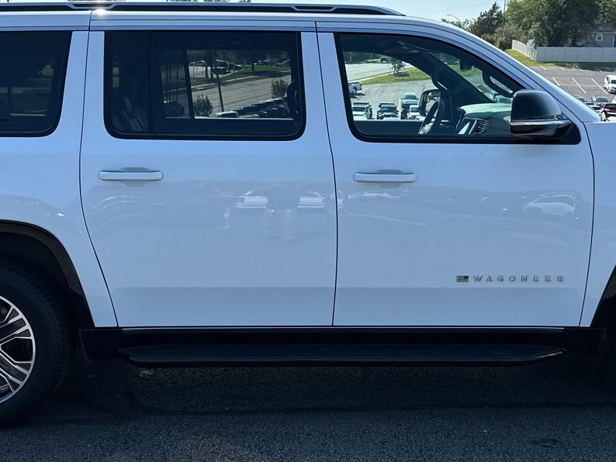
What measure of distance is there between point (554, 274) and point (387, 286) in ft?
2.65

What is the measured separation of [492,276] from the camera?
4241 millimetres

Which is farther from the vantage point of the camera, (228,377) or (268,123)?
(228,377)

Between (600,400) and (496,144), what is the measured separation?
1602 mm

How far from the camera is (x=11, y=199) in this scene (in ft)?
13.4

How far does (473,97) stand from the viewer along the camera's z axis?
430 centimetres

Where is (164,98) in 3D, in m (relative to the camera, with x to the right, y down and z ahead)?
(-0.69, -0.64, 4.20)

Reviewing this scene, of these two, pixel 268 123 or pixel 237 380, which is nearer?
pixel 268 123

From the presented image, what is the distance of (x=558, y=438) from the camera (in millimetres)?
4298

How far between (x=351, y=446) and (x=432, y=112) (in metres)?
1.65

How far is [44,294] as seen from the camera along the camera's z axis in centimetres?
426

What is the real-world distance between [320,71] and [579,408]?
7.32 feet

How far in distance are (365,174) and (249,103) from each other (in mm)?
667

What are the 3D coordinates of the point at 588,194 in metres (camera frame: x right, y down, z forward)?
(1.33, -0.18, 4.19)

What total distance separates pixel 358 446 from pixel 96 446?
124 centimetres

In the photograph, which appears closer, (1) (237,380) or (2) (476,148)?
(2) (476,148)

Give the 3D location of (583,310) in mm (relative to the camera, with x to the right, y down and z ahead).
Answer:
(1345, 387, 4320)

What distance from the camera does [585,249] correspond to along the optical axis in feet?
13.9

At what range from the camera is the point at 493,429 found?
4413 mm

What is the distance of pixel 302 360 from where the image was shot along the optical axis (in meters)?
4.20

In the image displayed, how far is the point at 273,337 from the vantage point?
430 cm
